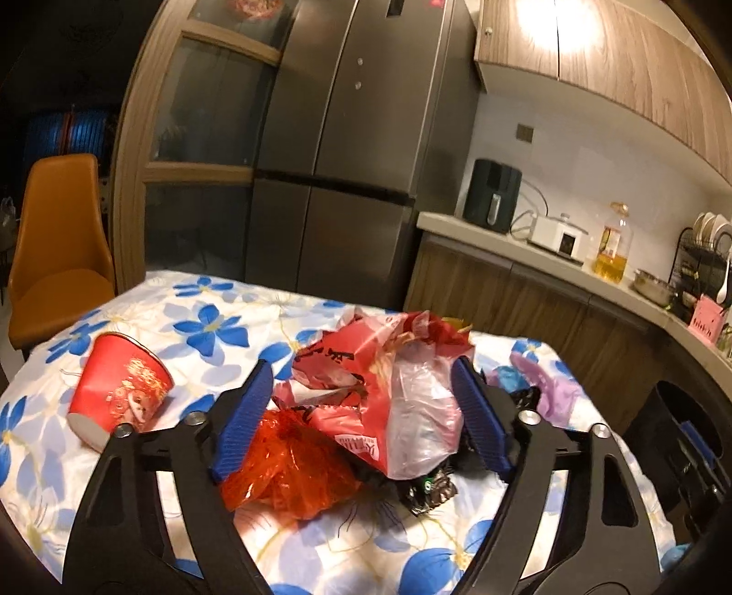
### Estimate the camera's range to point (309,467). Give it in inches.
5.2 inches.

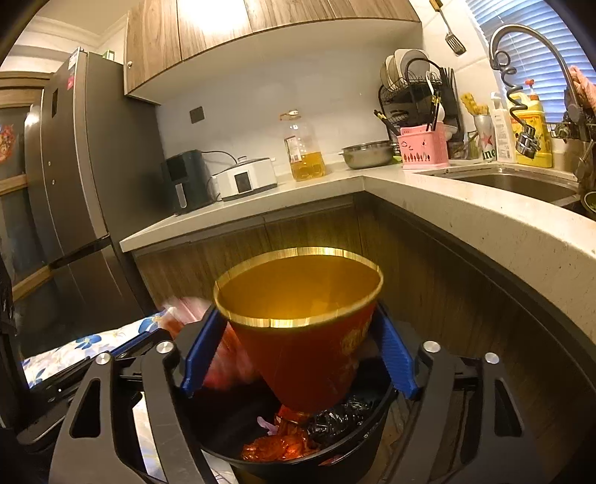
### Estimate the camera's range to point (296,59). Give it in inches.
39.3 inches.

